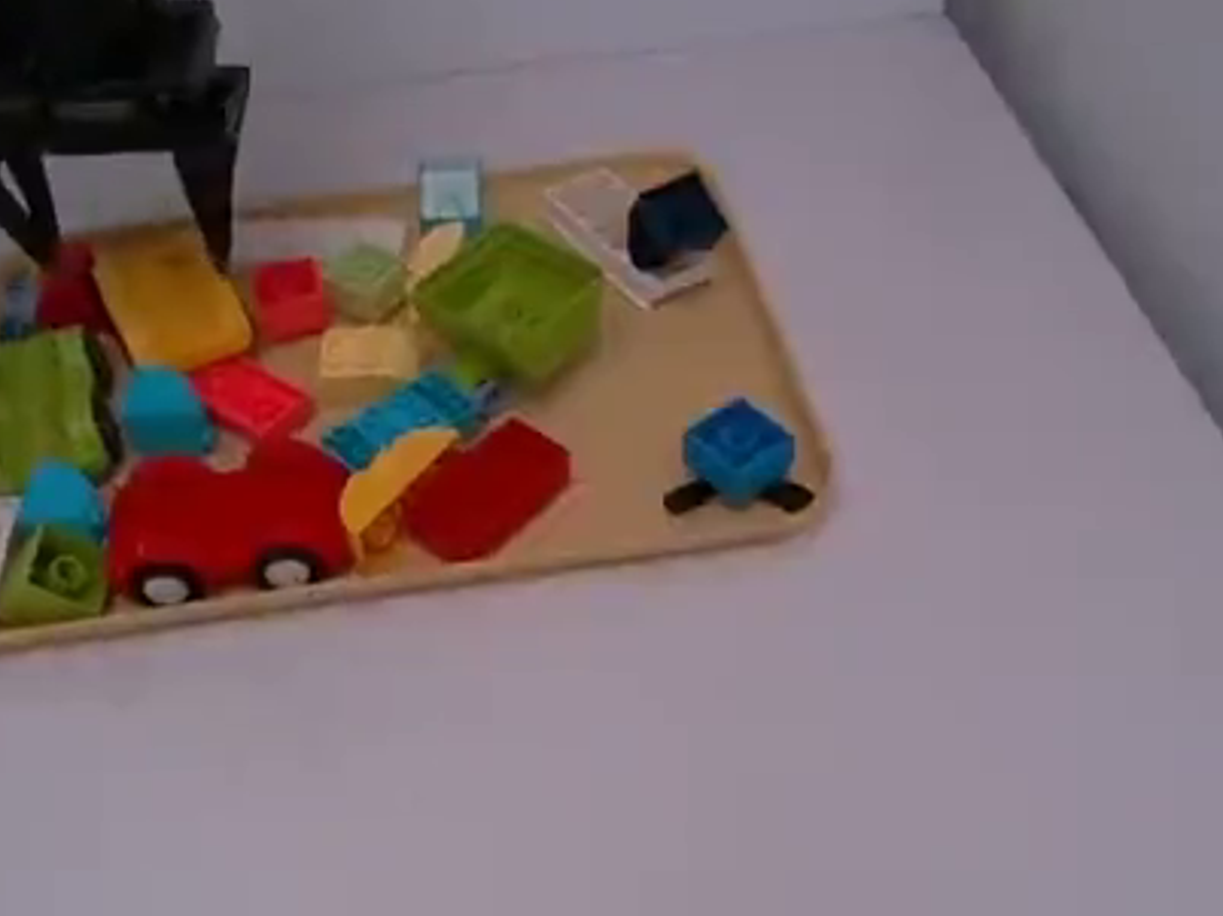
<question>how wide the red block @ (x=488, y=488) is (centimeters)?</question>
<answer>4.1 centimetres</answer>
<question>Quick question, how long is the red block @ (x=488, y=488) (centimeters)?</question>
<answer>6.6 centimetres</answer>
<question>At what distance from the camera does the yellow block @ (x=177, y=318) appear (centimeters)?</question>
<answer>55.4 centimetres</answer>
